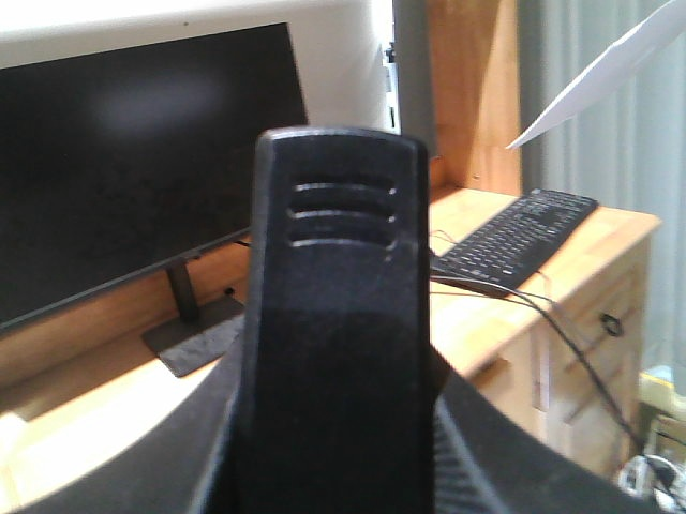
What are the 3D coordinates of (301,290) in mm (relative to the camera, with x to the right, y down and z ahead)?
(-5, 10, 98)

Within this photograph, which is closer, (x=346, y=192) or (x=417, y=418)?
(x=417, y=418)

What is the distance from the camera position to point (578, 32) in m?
1.454

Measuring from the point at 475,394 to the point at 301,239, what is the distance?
0.137ft

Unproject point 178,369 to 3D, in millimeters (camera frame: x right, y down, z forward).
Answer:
(-233, 201, 820)

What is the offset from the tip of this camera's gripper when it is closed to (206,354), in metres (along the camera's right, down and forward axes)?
(-0.197, 0.153, 0.723)

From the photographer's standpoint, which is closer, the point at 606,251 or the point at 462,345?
the point at 462,345

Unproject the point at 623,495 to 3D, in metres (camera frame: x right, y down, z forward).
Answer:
(0.035, 0.030, 0.064)

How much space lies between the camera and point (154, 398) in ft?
2.516

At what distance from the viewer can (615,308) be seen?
102.0 centimetres

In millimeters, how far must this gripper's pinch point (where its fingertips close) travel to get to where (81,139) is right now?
708

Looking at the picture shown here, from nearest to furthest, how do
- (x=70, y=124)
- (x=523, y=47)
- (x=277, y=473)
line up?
(x=277, y=473), (x=70, y=124), (x=523, y=47)

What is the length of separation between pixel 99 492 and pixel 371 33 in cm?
131.0

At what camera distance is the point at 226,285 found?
1086 mm

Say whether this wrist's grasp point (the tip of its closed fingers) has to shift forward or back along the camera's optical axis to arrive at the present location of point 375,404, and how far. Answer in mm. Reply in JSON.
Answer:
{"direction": "back", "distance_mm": 37}

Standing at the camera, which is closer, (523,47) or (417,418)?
(417,418)

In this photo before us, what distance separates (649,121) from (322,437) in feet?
5.188

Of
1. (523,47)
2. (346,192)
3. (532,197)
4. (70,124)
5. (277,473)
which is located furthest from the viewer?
(523,47)

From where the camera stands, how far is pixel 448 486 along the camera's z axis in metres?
0.064

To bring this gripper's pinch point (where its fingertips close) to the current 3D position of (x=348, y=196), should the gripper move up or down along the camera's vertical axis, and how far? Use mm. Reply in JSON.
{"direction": "up", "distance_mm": 39}

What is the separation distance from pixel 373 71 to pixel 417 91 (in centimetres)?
14.2

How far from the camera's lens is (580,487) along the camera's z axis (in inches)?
2.61

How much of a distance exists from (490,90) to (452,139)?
17.5 centimetres

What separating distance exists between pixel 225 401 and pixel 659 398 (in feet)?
5.663

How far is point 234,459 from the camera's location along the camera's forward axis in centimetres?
7.1

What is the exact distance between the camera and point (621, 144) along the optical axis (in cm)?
146.8

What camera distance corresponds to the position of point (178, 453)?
7.7 centimetres
